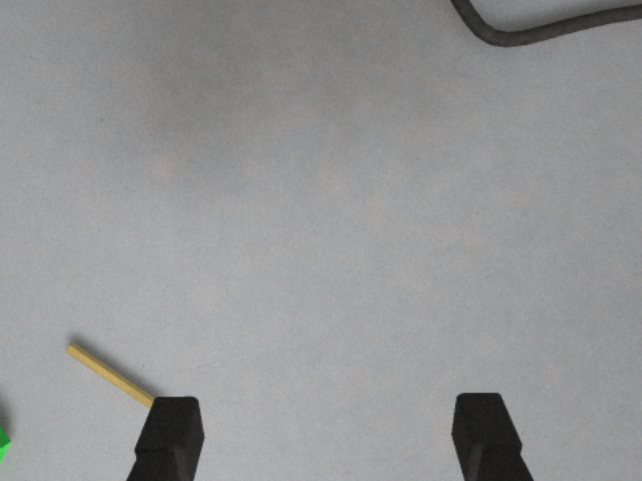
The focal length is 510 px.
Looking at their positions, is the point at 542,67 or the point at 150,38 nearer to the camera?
the point at 150,38

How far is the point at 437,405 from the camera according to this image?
208mm

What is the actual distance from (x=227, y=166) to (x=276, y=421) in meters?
0.10

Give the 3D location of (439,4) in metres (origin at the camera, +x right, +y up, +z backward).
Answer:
(0.052, 0.104, -0.223)

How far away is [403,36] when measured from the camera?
21.9 centimetres

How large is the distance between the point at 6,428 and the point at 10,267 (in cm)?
5.7

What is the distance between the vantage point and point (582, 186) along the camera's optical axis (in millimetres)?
228

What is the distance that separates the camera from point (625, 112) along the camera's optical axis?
0.771ft

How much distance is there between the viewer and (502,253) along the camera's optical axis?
0.717ft

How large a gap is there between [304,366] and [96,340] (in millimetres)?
79

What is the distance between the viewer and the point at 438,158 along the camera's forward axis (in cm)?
21.7

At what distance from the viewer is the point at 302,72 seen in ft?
0.69

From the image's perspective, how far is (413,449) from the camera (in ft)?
0.67

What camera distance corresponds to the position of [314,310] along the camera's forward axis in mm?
203

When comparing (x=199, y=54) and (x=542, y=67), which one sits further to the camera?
(x=542, y=67)

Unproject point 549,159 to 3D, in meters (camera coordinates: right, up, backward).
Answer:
(0.102, 0.036, -0.226)

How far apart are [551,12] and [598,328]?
145 mm

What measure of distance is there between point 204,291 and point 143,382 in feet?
0.13

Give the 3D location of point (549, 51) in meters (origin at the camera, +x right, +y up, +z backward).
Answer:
(0.104, 0.086, -0.231)

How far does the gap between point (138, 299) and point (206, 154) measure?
6.2 cm
